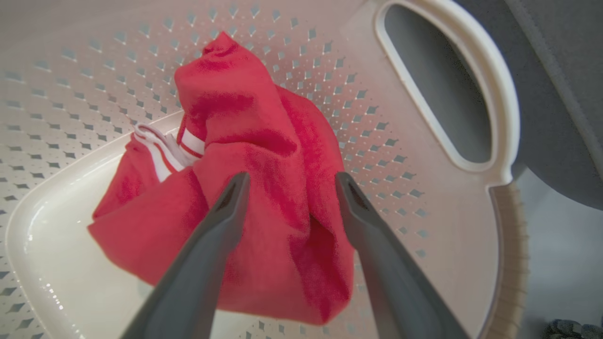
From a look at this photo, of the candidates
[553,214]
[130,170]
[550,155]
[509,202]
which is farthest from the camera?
[553,214]

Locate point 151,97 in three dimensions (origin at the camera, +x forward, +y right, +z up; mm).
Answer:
(168, -113, 49)

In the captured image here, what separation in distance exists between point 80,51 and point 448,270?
222mm

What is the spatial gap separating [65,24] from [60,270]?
0.183 metres

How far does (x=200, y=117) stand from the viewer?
0.155m

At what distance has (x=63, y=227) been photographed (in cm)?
17.2

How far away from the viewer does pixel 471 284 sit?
0.358 feet

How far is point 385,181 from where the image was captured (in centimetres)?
16.0

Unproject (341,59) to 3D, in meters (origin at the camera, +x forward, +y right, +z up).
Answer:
(0.137, 0.024, 0.062)

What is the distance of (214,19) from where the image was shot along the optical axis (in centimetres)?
14.0

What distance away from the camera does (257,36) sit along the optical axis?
6.00 inches

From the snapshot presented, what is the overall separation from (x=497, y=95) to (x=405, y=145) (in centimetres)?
5.3

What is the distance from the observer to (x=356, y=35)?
12.2 cm

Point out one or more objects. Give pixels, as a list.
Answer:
- clothing (263, 150)

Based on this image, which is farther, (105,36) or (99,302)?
(99,302)

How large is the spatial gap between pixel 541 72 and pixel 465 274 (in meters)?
0.222

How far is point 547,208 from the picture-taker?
34.5 centimetres

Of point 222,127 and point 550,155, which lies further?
point 550,155
